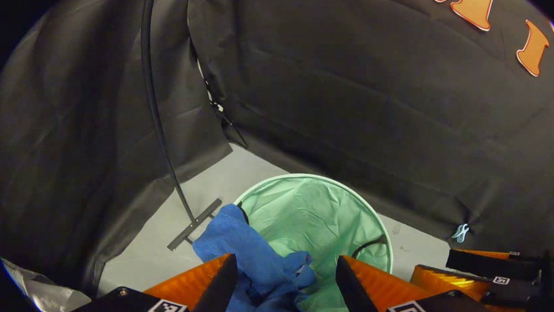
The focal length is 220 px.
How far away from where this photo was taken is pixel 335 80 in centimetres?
61.2

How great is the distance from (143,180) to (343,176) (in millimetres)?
841

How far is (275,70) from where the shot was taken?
66.3 cm

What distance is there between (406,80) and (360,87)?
5.95 inches

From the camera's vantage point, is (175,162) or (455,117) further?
(175,162)

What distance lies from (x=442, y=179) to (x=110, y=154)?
1.281 m

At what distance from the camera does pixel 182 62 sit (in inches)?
25.97

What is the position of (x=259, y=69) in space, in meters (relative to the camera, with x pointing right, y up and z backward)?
(-0.066, 0.343, -0.683)

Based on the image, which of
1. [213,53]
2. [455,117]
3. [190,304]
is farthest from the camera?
[213,53]

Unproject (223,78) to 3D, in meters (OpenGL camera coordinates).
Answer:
(-0.212, 0.343, -0.759)

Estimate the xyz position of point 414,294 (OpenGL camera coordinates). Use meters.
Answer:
(0.077, -0.089, -0.075)

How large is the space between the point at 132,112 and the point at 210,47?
0.392 metres

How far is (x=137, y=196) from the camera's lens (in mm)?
739

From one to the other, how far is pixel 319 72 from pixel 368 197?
64.0cm

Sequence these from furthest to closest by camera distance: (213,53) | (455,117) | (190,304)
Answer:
(213,53) → (455,117) → (190,304)

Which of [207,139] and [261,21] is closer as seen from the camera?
[261,21]

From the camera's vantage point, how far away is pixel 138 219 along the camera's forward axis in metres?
0.738

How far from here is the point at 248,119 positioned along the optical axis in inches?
33.44

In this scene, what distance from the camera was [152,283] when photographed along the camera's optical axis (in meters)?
0.589

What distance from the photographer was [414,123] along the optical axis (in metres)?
0.589

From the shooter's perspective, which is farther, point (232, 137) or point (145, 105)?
point (232, 137)

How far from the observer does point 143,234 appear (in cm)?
71.9

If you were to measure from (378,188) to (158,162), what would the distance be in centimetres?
93.5
